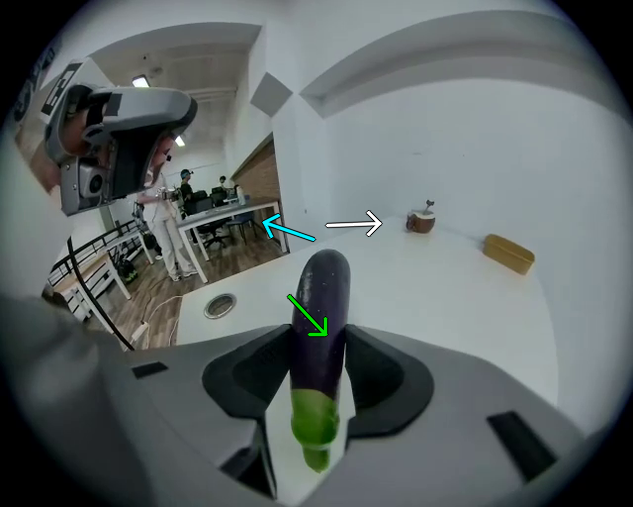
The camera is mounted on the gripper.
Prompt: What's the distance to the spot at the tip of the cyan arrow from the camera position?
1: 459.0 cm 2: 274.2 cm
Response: 2: 274.2 cm

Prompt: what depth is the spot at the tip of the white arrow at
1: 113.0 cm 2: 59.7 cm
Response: 2: 59.7 cm

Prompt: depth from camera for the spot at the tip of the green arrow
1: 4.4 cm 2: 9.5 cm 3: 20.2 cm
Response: 2: 9.5 cm

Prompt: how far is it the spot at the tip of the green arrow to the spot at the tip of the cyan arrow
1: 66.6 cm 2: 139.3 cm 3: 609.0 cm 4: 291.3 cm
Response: 4: 291.3 cm

